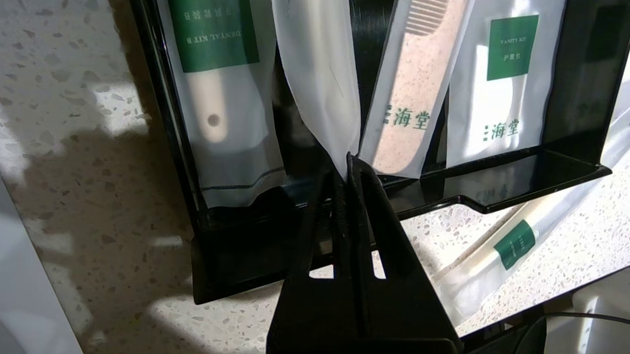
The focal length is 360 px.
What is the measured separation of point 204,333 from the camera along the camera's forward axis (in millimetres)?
190

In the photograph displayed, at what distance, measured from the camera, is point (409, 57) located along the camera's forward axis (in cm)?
16.2

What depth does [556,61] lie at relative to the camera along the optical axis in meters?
0.193

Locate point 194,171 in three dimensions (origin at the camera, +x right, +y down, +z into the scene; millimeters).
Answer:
(-49, -2, 146)

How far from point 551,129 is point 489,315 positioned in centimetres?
15.3

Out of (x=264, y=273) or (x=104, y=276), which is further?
(x=104, y=276)

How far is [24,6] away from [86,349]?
152 millimetres

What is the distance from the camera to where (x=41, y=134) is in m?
0.137

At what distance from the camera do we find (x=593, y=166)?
0.607 ft

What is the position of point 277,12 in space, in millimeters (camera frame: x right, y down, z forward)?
(-13, -59, 128)

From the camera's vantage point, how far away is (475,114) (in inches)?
7.23

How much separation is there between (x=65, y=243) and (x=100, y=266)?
0.018 metres

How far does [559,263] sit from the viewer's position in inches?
11.31

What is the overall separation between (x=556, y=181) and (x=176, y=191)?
185mm

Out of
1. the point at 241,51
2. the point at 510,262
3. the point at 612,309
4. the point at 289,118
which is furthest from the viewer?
the point at 612,309

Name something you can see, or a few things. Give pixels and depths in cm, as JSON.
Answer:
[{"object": "toothbrush packet", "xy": [314, 68], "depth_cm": 13.1}, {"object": "drawer", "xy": [575, 166], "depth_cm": 18.8}, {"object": "dental kit packet", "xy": [222, 96], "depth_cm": 13.6}, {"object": "vanity kit sachet", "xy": [502, 84], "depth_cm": 18.2}, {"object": "comb packet", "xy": [417, 96], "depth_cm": 17.0}]

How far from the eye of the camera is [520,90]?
0.617ft

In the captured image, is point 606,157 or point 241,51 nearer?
point 241,51
